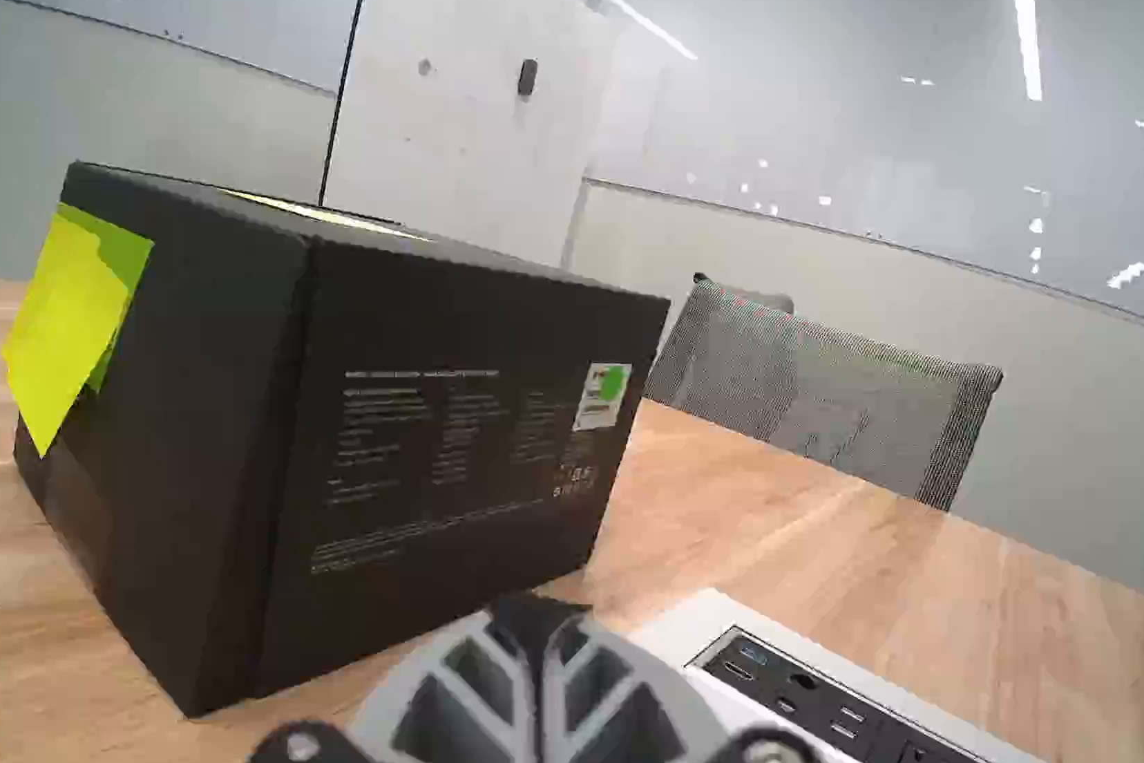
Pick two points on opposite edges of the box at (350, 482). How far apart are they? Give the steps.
True span ≈ 25.7 cm
Opposite edges: (64, 419), (595, 537)
Span in pixels = √((595 − 64)² + (537 − 419)²) = 544 px
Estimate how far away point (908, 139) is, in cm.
220.3
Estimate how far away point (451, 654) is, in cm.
9.4
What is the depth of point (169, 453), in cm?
21.2
